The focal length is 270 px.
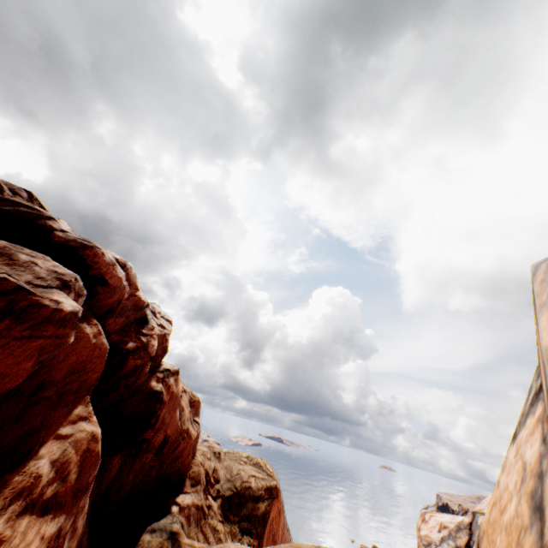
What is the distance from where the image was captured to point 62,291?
7.28 m

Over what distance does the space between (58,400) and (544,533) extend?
11422mm

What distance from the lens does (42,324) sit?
19.7 ft

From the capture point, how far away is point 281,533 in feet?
63.2

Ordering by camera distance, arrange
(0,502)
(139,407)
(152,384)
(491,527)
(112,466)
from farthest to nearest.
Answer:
1. (152,384)
2. (139,407)
3. (112,466)
4. (491,527)
5. (0,502)

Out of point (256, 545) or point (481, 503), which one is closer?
point (256, 545)

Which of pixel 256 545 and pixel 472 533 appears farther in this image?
pixel 472 533

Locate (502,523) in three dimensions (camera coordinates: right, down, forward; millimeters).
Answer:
(5244, 5736, 6297)

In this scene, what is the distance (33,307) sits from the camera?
583 centimetres

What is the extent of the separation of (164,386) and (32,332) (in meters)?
9.99

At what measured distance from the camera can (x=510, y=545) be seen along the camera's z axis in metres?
5.40

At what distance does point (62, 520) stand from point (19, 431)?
251cm

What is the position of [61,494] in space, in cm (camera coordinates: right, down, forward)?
(-545, 565, 702)

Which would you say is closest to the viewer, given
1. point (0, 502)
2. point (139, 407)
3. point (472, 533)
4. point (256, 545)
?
point (0, 502)

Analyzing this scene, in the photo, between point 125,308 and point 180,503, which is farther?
point 180,503

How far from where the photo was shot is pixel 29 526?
5984 mm

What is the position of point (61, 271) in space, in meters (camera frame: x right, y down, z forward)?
(-5.93, -0.08, 7.64)

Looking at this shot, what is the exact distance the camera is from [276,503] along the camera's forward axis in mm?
19016

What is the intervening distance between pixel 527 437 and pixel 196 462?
1765cm

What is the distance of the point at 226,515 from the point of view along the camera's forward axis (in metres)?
17.0

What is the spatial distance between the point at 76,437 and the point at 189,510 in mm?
9778

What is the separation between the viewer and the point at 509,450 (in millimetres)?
7652

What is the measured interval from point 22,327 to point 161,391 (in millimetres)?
9503
